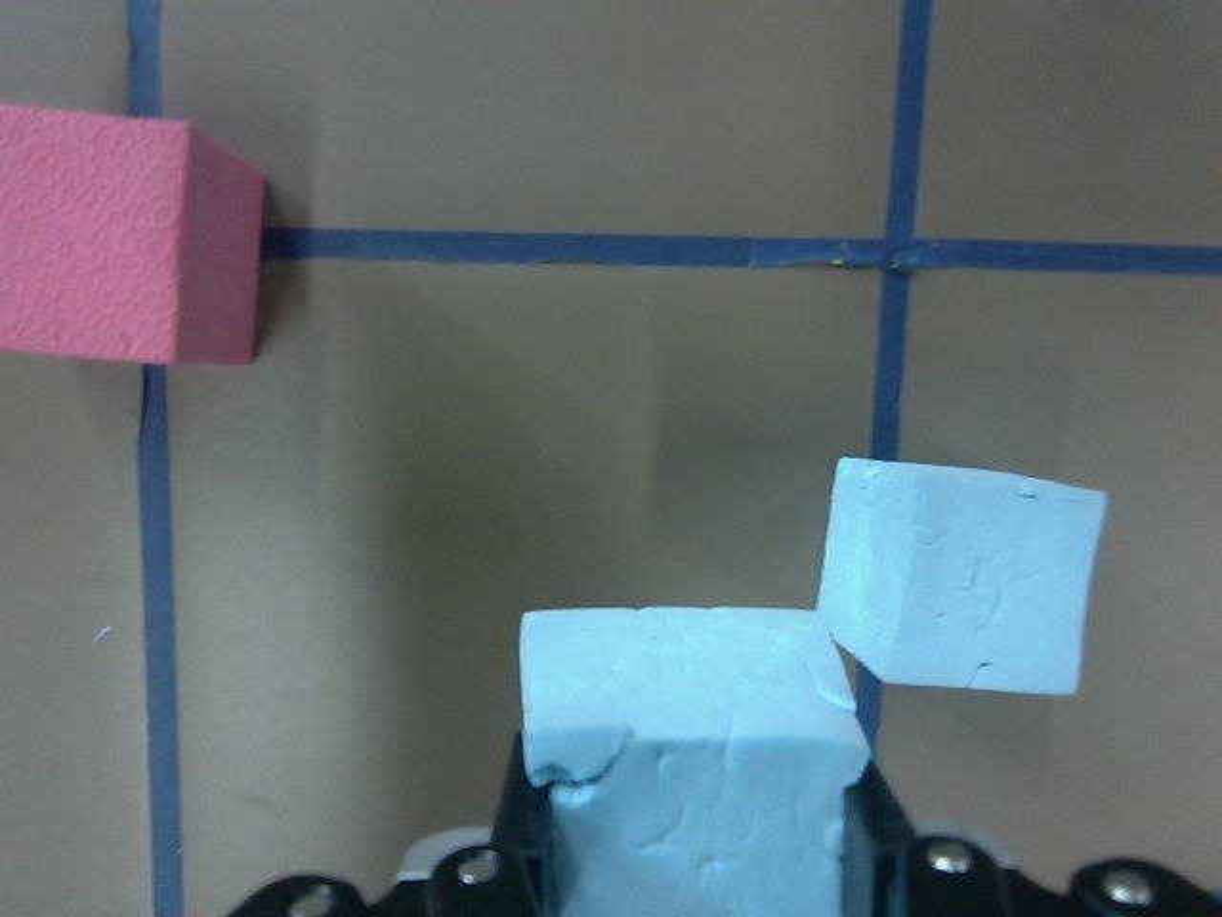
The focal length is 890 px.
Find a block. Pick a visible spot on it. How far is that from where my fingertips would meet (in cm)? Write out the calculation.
Where the fingertips would meet: at (684, 779), depth ≈ 16.0 cm
Block: at (128, 214), depth ≈ 22.2 cm
Forward = object depth - fingertip depth = 22.2 - 16.0 = 6.2 cm
Right of the fingertips ≈ -13.5 cm
Down from the fingertips ≈ -12.0 cm
Distance = √(forward² + right² + down²) = √(6.2² + (-13.5)² + (-12.0)²) = 19.1 cm
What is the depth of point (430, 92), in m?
0.28
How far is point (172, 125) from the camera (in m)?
0.22
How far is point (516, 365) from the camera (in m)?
0.29
